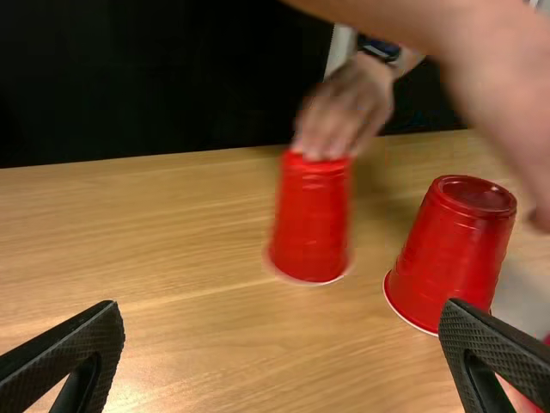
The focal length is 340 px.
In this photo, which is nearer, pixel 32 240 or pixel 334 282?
pixel 334 282

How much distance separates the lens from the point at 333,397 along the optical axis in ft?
0.762

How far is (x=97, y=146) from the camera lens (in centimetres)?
60.8

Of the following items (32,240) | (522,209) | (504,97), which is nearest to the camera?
(504,97)

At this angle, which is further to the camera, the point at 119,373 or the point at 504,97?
the point at 119,373

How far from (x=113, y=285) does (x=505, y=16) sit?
1.172ft

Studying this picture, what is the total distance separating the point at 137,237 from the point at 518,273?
16.49 inches

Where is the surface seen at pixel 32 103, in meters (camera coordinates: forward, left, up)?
(0.552, 0.408, 0.168)

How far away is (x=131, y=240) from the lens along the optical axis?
0.378 meters

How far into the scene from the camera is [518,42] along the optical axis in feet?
0.568

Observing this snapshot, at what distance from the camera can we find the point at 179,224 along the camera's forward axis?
409 millimetres

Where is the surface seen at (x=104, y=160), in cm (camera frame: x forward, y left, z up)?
(56.4, 29.3, 7.5)

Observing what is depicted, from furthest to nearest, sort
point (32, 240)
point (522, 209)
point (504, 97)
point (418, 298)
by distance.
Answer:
point (522, 209)
point (32, 240)
point (418, 298)
point (504, 97)

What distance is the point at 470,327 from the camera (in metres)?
0.070

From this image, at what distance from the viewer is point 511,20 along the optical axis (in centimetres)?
17.5

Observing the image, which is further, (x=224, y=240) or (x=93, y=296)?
(x=224, y=240)

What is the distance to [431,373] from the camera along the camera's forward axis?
0.250 metres

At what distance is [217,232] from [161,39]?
37.0cm

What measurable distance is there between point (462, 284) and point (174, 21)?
56.0 cm

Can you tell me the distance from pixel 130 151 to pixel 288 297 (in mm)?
462

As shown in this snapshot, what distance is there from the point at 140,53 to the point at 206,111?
142 mm

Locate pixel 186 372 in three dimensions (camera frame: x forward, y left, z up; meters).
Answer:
(0.245, 0.067, -0.123)

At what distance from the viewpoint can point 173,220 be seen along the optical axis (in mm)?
416
